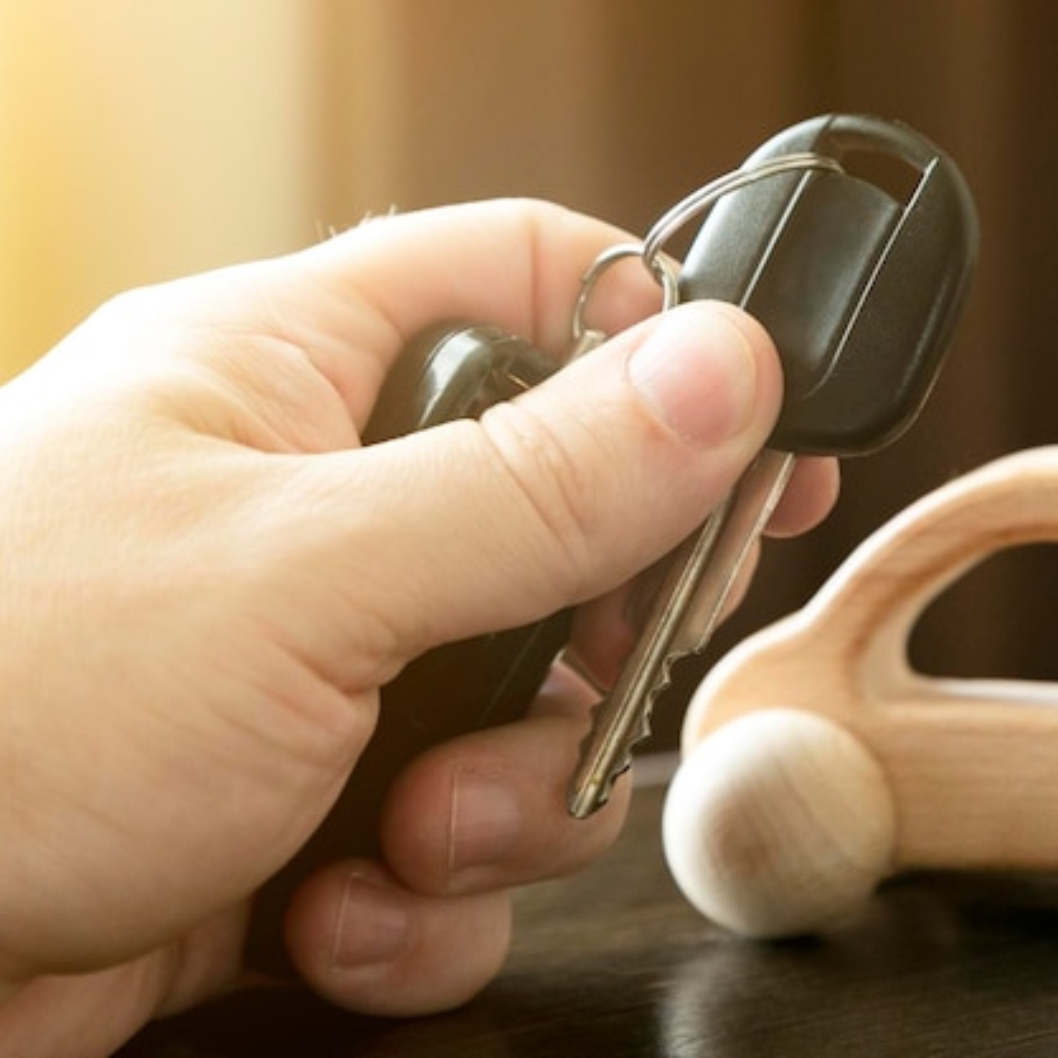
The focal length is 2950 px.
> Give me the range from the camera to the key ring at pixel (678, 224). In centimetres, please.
Around 30.9 centimetres.
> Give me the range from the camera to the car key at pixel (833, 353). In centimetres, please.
Around 29.5 centimetres.
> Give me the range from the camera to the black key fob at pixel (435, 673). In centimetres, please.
Around 31.9 centimetres.
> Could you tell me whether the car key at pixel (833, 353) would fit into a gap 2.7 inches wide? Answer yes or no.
Yes.
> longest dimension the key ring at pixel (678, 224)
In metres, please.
Around 0.030 metres.
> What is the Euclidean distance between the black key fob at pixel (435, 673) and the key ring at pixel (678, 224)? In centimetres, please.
Around 5.5 centimetres.
